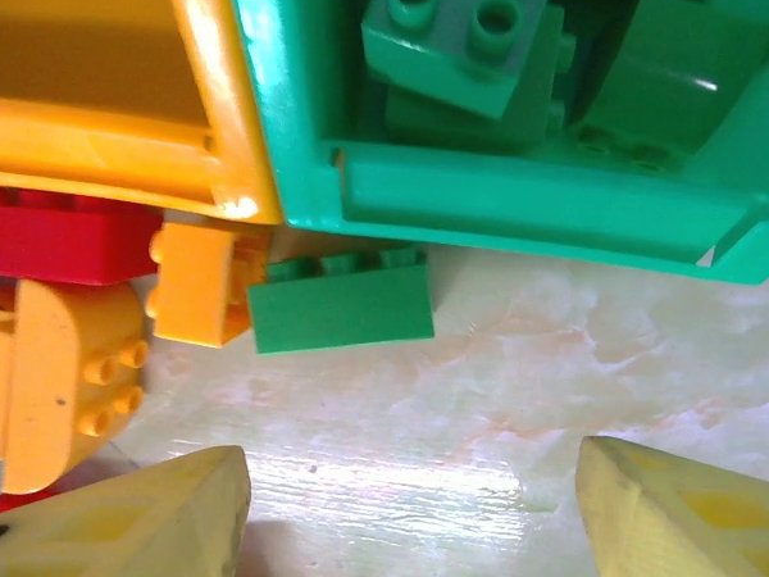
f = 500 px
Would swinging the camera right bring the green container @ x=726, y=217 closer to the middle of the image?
yes

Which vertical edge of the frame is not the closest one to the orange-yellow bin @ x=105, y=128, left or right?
right

